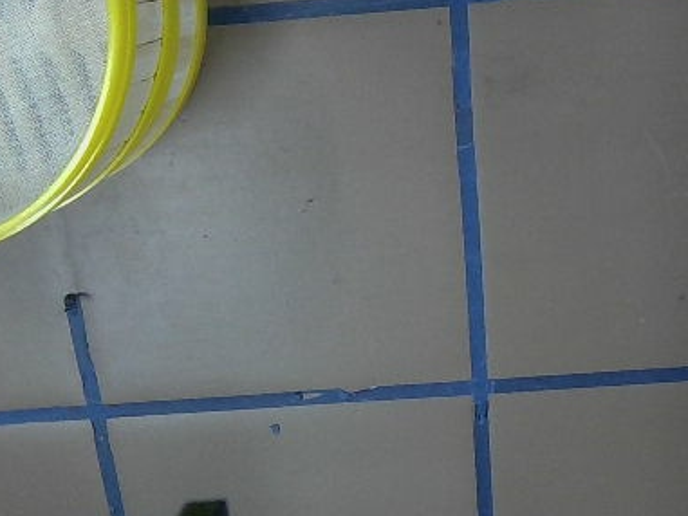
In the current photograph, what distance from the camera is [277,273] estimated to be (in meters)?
0.51

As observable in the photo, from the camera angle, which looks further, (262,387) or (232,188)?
(262,387)

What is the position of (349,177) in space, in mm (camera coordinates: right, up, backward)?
(3, 47, -487)

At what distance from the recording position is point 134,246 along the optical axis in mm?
516

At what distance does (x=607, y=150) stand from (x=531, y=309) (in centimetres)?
10.6

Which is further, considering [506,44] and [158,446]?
[158,446]

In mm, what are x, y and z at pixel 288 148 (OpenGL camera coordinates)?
(-32, 63, -485)

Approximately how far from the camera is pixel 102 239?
1.694ft

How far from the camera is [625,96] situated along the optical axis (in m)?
0.45

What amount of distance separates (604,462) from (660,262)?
5.45 inches

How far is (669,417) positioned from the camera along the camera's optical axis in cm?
51.8

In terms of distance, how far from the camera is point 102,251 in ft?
1.70

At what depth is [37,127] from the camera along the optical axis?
402 millimetres

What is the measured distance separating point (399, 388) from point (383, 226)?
0.11 meters

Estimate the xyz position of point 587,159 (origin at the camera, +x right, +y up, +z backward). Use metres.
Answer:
(0.139, 0.056, -0.468)

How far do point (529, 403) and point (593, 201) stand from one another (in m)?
0.14

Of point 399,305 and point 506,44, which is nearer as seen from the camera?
point 506,44

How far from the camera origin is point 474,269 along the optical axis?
19.61 inches

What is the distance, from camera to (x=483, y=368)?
0.52 m

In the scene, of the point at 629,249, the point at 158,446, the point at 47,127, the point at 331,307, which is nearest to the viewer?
the point at 47,127

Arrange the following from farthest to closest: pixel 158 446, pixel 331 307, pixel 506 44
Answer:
pixel 158 446
pixel 331 307
pixel 506 44

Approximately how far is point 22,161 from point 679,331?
37.6 centimetres

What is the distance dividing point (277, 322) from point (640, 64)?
26.2 cm
